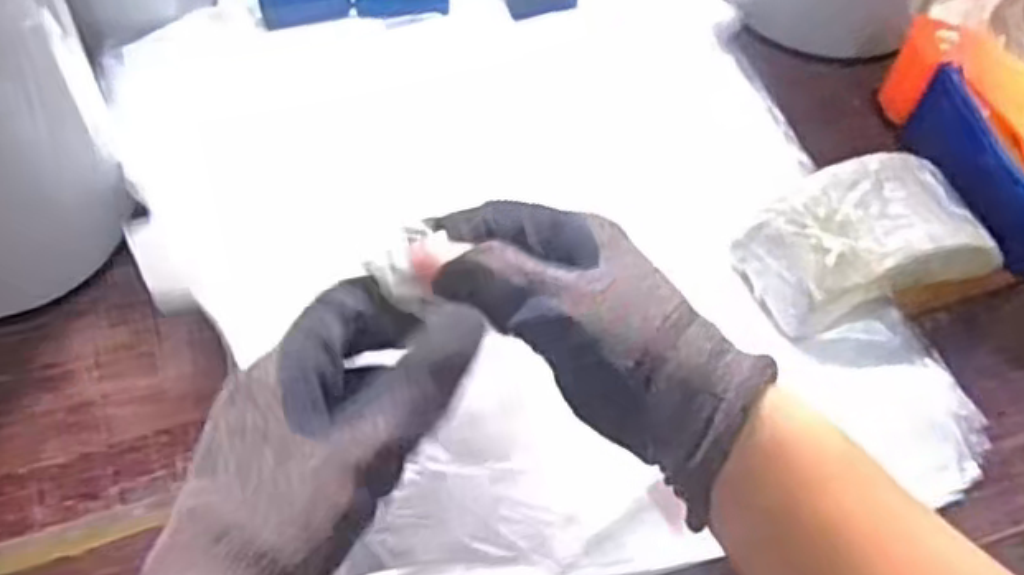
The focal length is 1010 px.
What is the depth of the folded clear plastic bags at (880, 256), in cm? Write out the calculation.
Edge pixels: (740, 277), (961, 199)
Actual size ≈ 12.1 cm
Size in pixels = √((961 − 740)² + (277 − 199)²) = 234 px
Depth = focal length × actual size ÷ size in pixels = 1010 × 12.1 ÷ 234 = 52.2 cm
